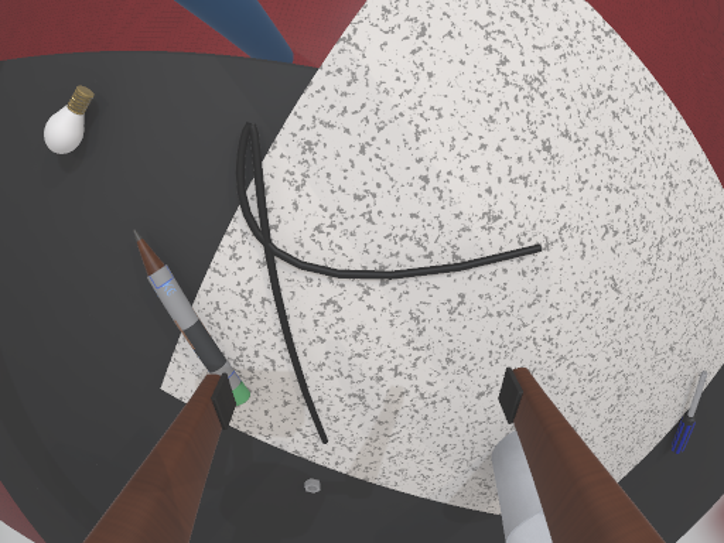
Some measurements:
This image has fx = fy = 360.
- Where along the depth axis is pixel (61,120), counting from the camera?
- 15.2 cm
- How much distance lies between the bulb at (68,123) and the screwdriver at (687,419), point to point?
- 63.5 cm
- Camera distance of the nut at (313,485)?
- 28.2 cm
